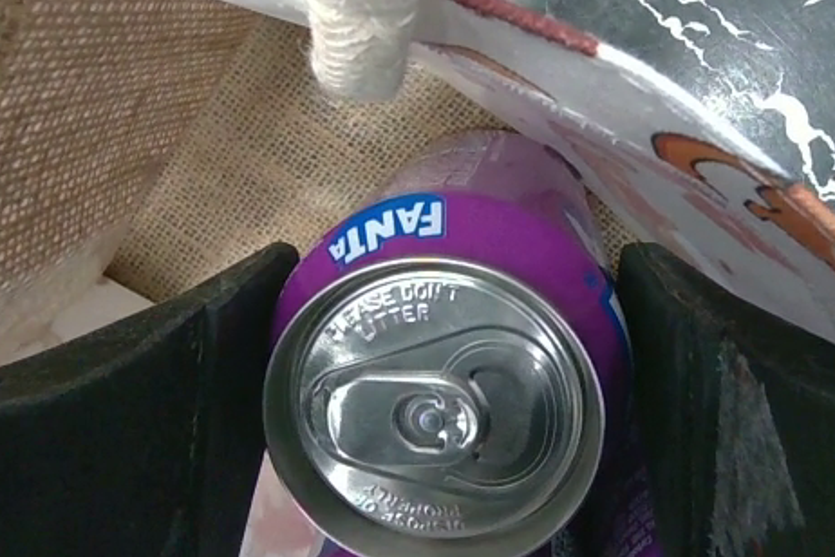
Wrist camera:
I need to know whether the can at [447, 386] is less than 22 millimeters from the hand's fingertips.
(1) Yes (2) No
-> (2) No
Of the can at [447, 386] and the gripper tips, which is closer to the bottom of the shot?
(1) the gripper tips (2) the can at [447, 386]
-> (2) the can at [447, 386]
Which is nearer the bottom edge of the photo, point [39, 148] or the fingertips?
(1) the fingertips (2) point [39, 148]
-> (1) the fingertips
